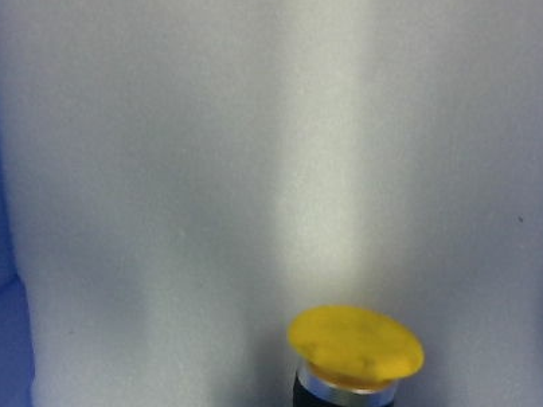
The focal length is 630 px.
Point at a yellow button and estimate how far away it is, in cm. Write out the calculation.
Position in the image: (358, 348)
Edge pixels: (287, 333), (422, 363)
Size in pixels = √((422 − 287)² + (363 − 333)²) = 138 px
Actual size ≈ 4.0 cm
Distance from the camera = focal length × actual size ÷ size in pixels = 630 × 4.0 ÷ 138 = 18.3 cm
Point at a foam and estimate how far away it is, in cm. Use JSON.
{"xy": [253, 136], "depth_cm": 18.2}
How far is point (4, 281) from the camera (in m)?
0.18
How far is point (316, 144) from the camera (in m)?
0.18
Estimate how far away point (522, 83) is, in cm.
17.9
